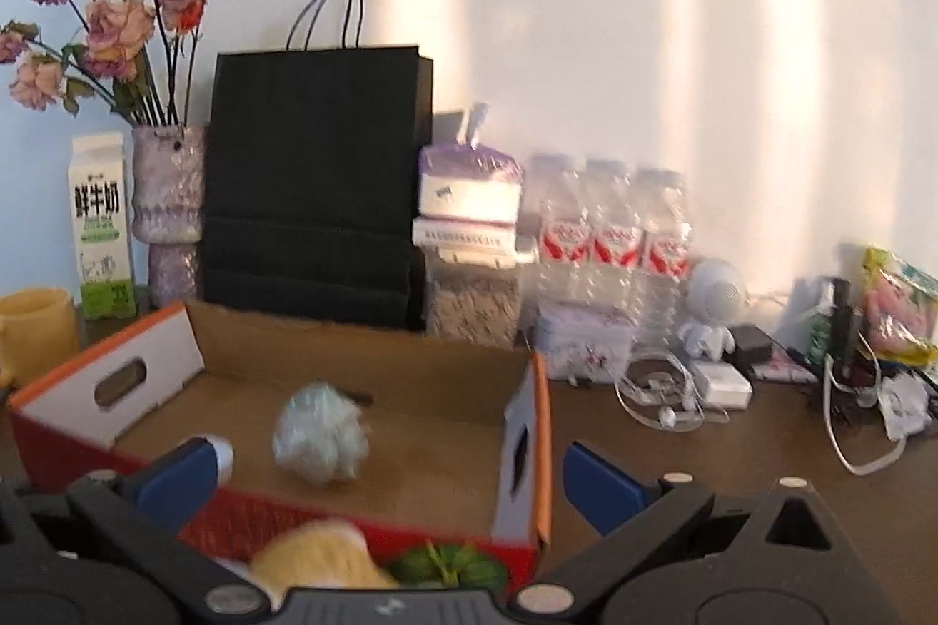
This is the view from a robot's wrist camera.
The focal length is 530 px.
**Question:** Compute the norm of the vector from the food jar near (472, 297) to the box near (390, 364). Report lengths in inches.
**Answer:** 6 in

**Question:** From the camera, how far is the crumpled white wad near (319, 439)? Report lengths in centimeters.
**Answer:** 34 cm

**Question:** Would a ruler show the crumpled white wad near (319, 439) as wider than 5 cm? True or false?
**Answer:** true

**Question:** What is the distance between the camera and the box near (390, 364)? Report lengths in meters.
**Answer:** 0.46 m

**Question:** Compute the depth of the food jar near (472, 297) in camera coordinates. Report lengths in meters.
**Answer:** 0.56 m

